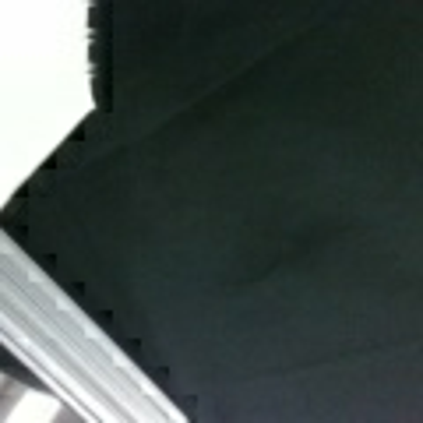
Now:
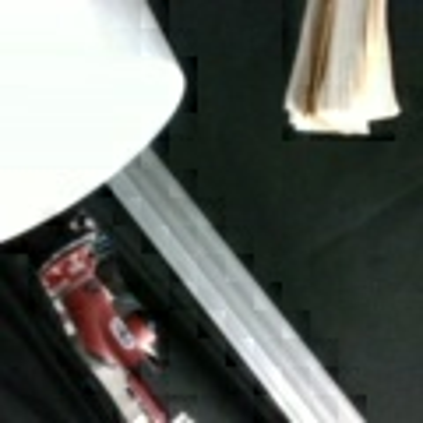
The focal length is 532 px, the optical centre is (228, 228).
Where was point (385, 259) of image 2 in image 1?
[172, 175]
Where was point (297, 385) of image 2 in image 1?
[59, 347]
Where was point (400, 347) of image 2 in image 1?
[187, 264]
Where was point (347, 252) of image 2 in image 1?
[129, 166]
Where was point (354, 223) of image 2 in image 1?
[135, 134]
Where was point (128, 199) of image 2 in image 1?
out of view
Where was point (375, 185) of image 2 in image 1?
[158, 90]
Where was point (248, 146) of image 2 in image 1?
out of view
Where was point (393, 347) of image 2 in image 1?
[180, 264]
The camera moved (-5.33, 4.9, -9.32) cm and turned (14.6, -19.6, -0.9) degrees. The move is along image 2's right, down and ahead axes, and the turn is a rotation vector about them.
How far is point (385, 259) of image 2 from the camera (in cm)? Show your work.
In image 1: (172, 175)
Lens distortion: small
Without the rotation = (172, 175) rotated by (-14.6, 19.6, 0.9) degrees = (358, 314)
Parallax in y = 314 - 259 = 55 px
Pixels from centre = 314 - 228 = 86 px
Depth = (focal length * move down - pixels from centre * move ahead) / parallax = (532 * 4.9 - 86 * (-9.32)) / 55 = (2606.8 - (-801.52)) / 55 = 3408.32 / 55 = 62.0 cm
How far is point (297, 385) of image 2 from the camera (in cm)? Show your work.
In image 1: (59, 347)
Lens distortion: small
Without the rotation = (59, 347) rotated by (-14.6, 19.6, 0.9) degrees = (238, 491)
Parallax in y = 491 - 385 = 106 px
Pixels from centre = 491 - 228 = 263 px
Depth = (focal length * move down - pixels from centre * move ahead) / parallax = (532 * 4.9 - 263 * (-9.32)) / 106 = (2606.8 - (-2451.16)) / 106 = 5057.96 / 106 = 47.7 cm
